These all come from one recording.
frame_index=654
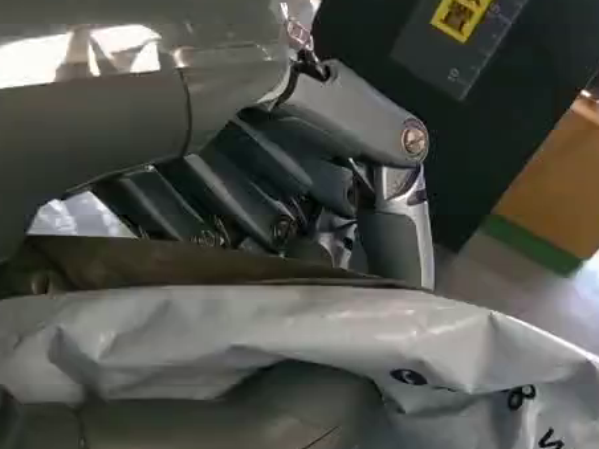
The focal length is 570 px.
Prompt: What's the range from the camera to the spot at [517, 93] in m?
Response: 0.298

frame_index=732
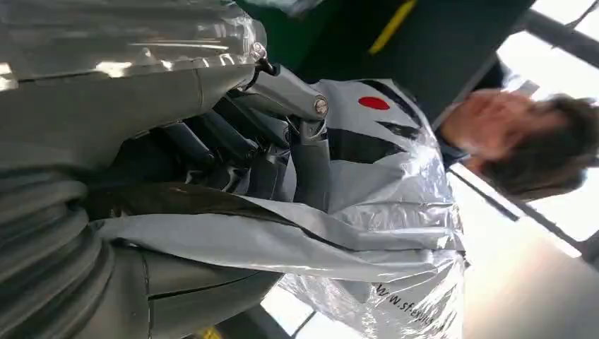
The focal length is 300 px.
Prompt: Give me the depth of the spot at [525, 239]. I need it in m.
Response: 1.867

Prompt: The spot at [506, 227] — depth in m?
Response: 1.917

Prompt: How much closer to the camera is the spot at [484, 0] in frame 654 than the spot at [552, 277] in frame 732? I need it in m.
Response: 1.525

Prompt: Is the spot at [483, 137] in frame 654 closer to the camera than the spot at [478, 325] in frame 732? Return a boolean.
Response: True

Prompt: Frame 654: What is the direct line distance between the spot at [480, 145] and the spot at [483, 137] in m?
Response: 0.005

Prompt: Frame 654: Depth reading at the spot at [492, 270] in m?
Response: 0.375

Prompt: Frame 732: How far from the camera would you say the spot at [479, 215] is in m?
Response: 1.990

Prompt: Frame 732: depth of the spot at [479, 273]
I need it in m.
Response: 1.970

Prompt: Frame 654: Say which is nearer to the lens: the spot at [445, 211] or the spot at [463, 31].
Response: spot at [463, 31]

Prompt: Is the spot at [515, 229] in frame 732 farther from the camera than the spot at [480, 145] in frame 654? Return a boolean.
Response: True

